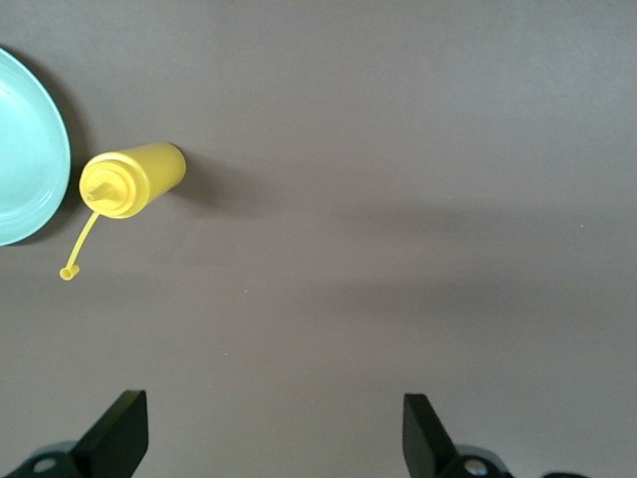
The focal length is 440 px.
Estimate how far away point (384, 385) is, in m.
0.531
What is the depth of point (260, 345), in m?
0.507
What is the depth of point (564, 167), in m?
0.462
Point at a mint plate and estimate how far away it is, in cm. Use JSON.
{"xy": [0, 140], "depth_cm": 42.1}
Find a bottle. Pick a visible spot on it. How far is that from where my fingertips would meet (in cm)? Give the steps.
Where the fingertips would meet: at (279, 403), depth ≈ 16.4 cm
Bottle: at (133, 179), depth ≈ 30.5 cm
Forward = object depth − fingertip depth = 30.5 − 16.4 = 14.1 cm
Right of the fingertips ≈ -11.1 cm
Down from the fingertips ≈ -10.5 cm
Distance = √(forward² + right² + down²) = √(14.1² + (-11.1)² + (-10.5)²) = 20.8 cm
